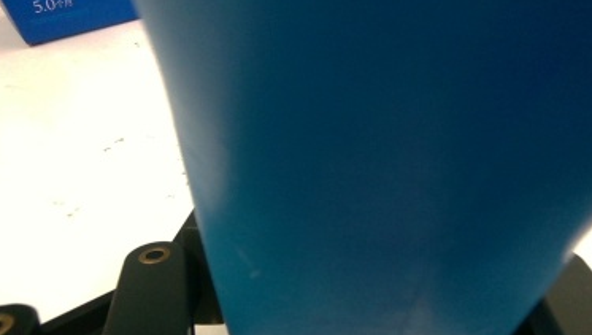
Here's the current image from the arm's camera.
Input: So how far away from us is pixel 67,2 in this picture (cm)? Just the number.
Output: 31.7
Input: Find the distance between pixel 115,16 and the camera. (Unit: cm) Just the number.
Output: 34.9
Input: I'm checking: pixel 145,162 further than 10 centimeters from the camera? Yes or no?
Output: yes
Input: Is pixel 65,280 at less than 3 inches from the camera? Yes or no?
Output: no
